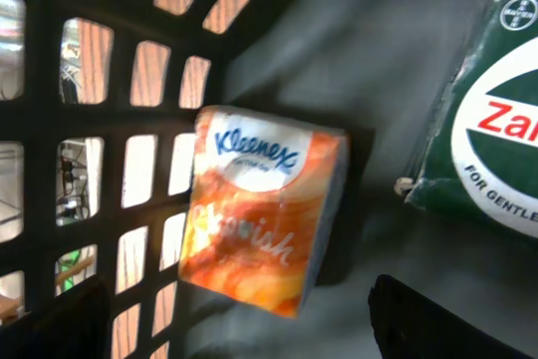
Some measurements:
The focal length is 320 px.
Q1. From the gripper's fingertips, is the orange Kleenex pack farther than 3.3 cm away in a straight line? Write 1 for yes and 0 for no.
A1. 1

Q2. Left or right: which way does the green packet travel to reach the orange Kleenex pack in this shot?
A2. Left.

